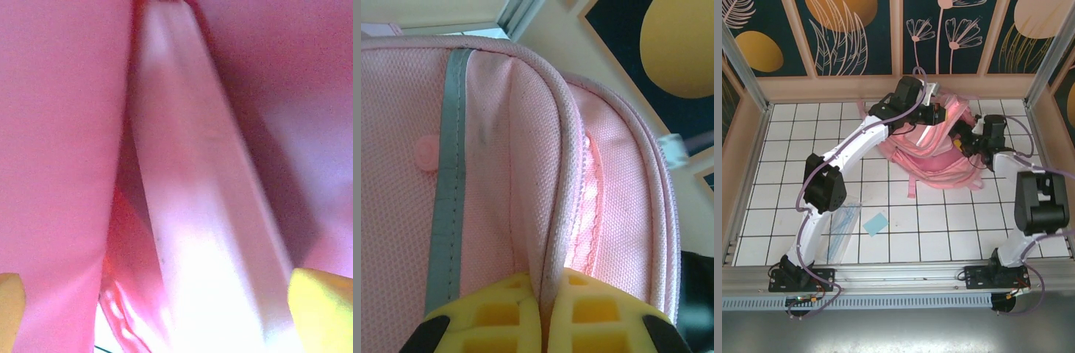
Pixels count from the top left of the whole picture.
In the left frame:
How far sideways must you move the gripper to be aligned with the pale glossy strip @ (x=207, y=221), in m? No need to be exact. 0.02 meters to the right.
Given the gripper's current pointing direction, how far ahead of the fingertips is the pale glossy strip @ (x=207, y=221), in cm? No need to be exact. 2 centimeters.
